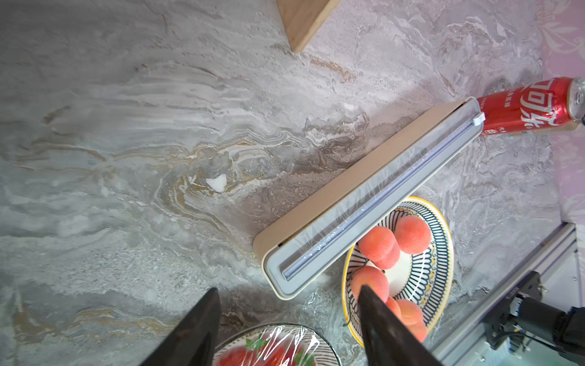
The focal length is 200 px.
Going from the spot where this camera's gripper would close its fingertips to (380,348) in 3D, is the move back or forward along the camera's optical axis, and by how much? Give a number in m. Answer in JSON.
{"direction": "back", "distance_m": 0.019}

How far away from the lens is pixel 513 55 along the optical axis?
16.53 inches

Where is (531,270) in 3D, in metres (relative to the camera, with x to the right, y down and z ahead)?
(0.561, 0.198, 0.477)

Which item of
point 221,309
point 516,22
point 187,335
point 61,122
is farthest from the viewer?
point 516,22

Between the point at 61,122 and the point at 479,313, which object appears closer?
the point at 61,122

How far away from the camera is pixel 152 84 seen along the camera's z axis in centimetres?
20.4

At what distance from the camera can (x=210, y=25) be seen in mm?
221

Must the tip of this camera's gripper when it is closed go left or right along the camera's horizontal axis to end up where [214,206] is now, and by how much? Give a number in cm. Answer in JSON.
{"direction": "left", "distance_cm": 8.5}

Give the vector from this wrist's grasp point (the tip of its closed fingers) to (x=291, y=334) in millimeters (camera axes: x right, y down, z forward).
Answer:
(1, 110, 133)

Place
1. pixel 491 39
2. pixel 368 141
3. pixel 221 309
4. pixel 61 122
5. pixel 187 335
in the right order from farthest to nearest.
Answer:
pixel 491 39, pixel 368 141, pixel 221 309, pixel 61 122, pixel 187 335

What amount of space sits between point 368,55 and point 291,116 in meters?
0.149

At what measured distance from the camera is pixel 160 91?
0.207 metres

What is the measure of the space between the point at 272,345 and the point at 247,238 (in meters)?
0.110

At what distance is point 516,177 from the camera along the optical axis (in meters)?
0.441

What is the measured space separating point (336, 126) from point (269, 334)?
248mm

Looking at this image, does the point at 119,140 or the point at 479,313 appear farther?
the point at 479,313

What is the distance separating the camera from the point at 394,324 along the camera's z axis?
0.230 ft

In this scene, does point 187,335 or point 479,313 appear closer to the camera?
point 187,335

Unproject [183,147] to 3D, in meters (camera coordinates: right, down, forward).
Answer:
(-0.113, -0.032, 0.216)

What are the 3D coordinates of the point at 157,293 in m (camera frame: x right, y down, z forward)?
(-0.138, 0.111, 0.213)

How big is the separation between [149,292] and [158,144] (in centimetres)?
14.2

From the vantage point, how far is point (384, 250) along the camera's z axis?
0.842ft

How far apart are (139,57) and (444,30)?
45.2 cm

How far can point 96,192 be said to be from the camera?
0.192 metres

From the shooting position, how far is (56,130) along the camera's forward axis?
18.1 centimetres

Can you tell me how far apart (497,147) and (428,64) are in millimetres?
236

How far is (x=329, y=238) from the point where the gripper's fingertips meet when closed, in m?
0.123
